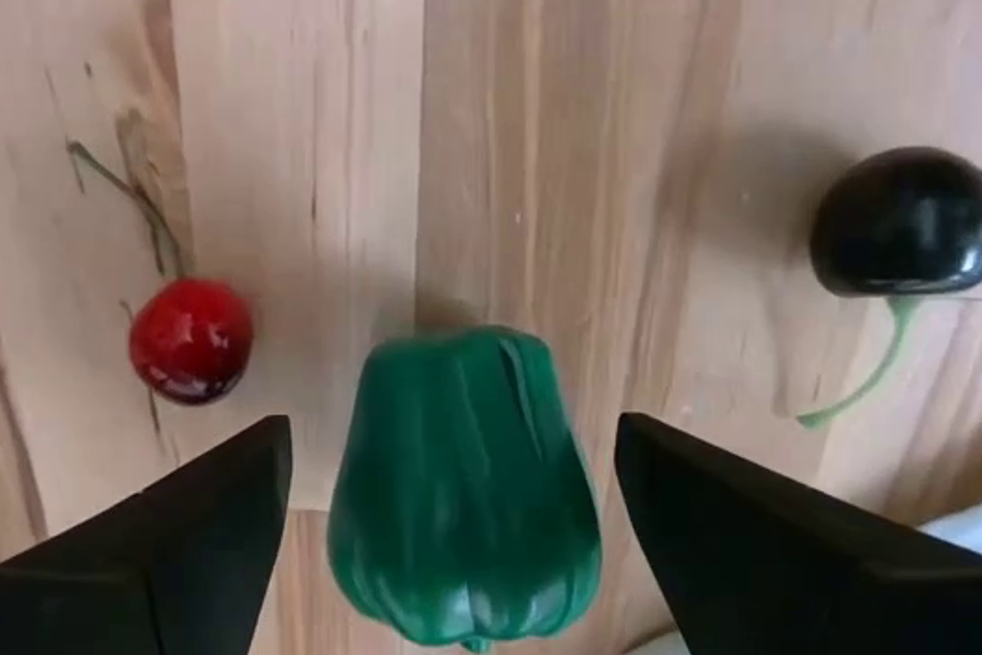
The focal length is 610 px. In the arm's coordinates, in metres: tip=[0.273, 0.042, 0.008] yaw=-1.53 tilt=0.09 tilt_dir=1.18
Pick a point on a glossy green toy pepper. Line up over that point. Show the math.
Glossy green toy pepper: pixel (462, 488)
Where the gripper would land: (462, 439)
Offset right in the image ≈ 0.000 m
Offset up in the image ≈ 0.003 m
Image right, in the arm's axes = (cos(yaw), sin(yaw)) = (cos(-1.53), sin(-1.53)) = (0.041, -0.999)
Image up, in the arm's axes = (-sin(yaw), cos(yaw)) = (0.999, 0.041)
Move = offset right × image right + offset up × image up = 0.000 × (0.041, -0.999) + 0.003 × (0.999, 0.041) = (0.003, 0.000) m
New position = tip + move = (0.273, 0.042) + (0.003, 0.000) = (0.276, 0.042) m
Distance to move = √(0.003² + 0.000²) = 0.003 m
Lined up before the move (within 0.02 m)? 0.003 < 0.02, so yes
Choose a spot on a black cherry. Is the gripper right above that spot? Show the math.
Black cherry: pixel (899, 220)
Where the gripper would land: (462, 439)
Offset right in the image ≈ 0.068 m
Offset up in the image ≈ 0.040 m
Image right, in the arm's axes = (cos(yaw), sin(yaw)) = (cos(-1.53), sin(-1.53)) = (0.041, -0.999)
Image up, in the arm's axes = (-sin(yaw), cos(yaw)) = (0.999, 0.041)
Move = offset right × image right + offset up × image up = 0.068 × (0.041, -0.999) + 0.040 × (0.999, 0.041) = (0.043, -0.066) m
New position = tip + move = (0.273, 0.042) + (0.043, -0.066) = (0.316, -0.024) m
Distance to move = √(0.043² + (-0.066)²) = 0.079 m
Lined up (within 0.02 m)? 0.079 ≥ 0.02, so no
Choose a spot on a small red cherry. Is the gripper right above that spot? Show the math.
Small red cherry: pixel (194, 339)
Where the gripper would land: (462, 439)
Offset right in the image ≈ -0.048 m
Offset up in the image ≈ 0.018 m
Image right, in the arm's axes = (cos(yaw), sin(yaw)) = (cos(-1.53), sin(-1.53)) = (0.041, -0.999)
Image up, in the arm's axes = (-sin(yaw), cos(yaw)) = (0.999, 0.041)
Move = offset right × image right + offset up × image up = -0.048 × (0.041, -0.999) + 0.018 × (0.999, 0.041) = (0.016, 0.049) m
New position = tip + move = (0.273, 0.042) + (0.016, 0.049) = (0.289, 0.091) m
Distance to move = √(0.016² + 0.049²) = 0.052 m
Lined up (within 0.02 m)? 0.052 ≥ 0.02, so no
